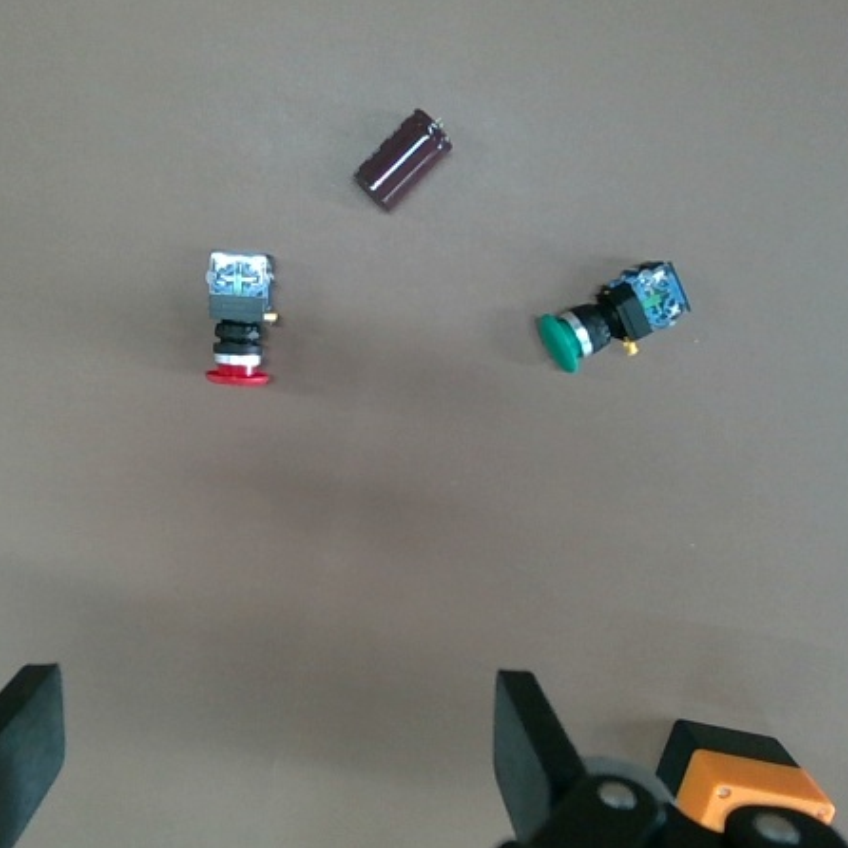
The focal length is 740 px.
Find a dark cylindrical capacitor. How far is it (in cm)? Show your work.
Position in the image: (407, 156)
Opposite edges: (369, 194), (439, 124)
Size in pixels = sqrt((439 - 369)^2 + (194 - 124)^2) = 99 px
Real size: about 5.3 cm
Distance = focal length * real size / size in pixels = 740 * 5.3 / 99 = 39.6 cm
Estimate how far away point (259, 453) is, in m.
0.479
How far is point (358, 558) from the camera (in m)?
0.494
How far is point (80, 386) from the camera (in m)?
0.472
